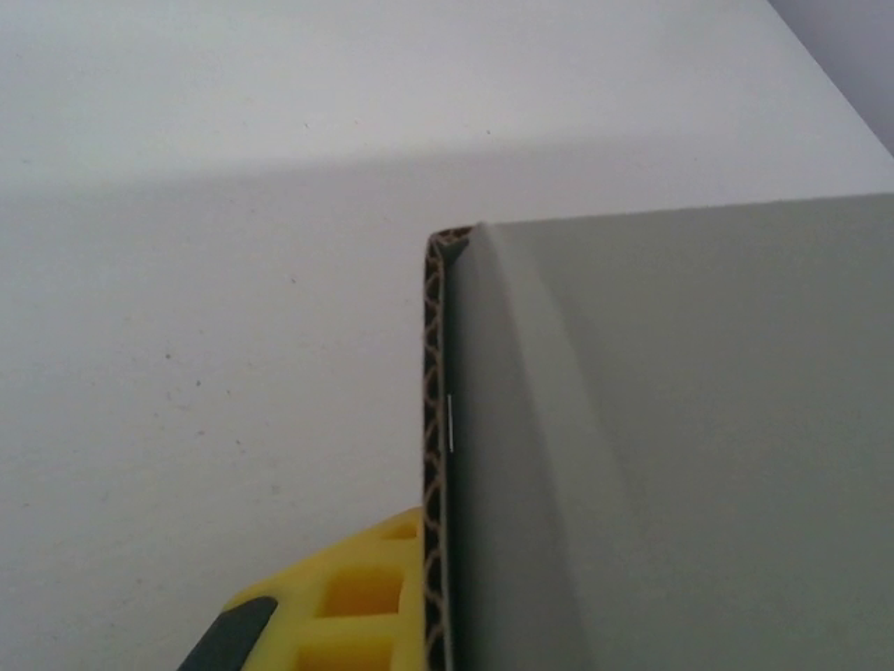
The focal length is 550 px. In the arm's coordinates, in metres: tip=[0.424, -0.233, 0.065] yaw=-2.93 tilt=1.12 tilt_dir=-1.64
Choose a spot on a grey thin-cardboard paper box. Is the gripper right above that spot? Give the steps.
Grey thin-cardboard paper box: at (650, 513)
Spot straight below the gripper: (454, 538)
Offset right in the image ≈ 0.004 m
Offset up in the image ≈ -0.004 m
Image right, in the arm's axes = (cos(yaw), sin(yaw)) = (cos(-2.93), sin(-2.93)) = (-0.978, -0.210)
Image up, in the arm's axes = (-sin(yaw), cos(yaw)) = (0.210, -0.978)
Move = offset right · image right + offset up · image up = 0.004 · (-0.978, -0.210) + (-0.004) · (0.210, -0.978) = (-0.005, 0.003) m
New position = tip + move = (0.424, -0.233) + (-0.005, 0.003) = (0.419, -0.230) m
Length of the move = √((-0.005)² + 0.003²) = 0.006 m
Lined up (within 0.02 m)? 0.006 < 0.02, so yes
